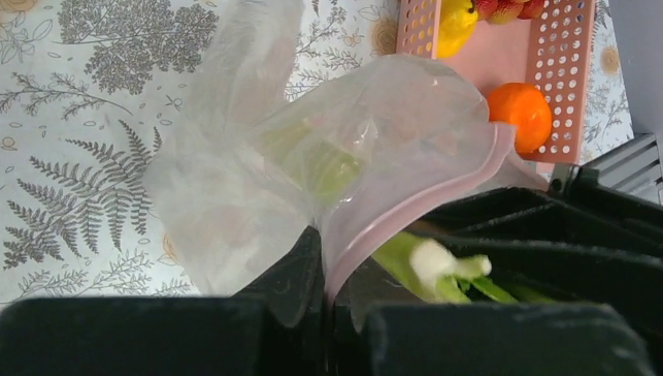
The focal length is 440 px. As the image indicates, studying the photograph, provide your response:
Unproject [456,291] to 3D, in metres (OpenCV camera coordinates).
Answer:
(0.042, 0.034, 0.148)

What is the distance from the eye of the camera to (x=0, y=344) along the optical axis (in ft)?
0.108

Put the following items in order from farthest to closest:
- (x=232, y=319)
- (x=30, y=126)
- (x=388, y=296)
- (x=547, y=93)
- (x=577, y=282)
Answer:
(x=547, y=93), (x=30, y=126), (x=577, y=282), (x=388, y=296), (x=232, y=319)

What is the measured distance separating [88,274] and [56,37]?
0.195 metres

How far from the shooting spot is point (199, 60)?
1.299 ft

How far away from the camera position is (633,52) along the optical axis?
637 mm

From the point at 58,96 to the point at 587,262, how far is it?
38.4cm

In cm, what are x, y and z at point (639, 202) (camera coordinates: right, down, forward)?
(11.7, 0.6, 16.5)

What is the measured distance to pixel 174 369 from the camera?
31 millimetres

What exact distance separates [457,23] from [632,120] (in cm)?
46.0

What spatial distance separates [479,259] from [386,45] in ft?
1.192

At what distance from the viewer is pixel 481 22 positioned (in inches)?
20.12

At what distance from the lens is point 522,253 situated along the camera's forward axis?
148 mm

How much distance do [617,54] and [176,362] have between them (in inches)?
29.71

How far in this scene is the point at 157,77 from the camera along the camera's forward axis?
0.383 meters

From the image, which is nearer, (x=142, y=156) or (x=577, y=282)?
(x=577, y=282)

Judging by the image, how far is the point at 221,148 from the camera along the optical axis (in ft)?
1.083

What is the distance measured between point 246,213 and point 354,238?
23.9cm

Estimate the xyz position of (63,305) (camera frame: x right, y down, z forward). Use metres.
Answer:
(-0.021, 0.009, 0.034)

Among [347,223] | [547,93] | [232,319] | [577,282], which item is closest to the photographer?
[232,319]

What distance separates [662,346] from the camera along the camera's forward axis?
0.411 feet

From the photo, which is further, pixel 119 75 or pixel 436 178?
pixel 119 75

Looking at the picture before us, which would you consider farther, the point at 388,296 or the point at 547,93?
the point at 547,93
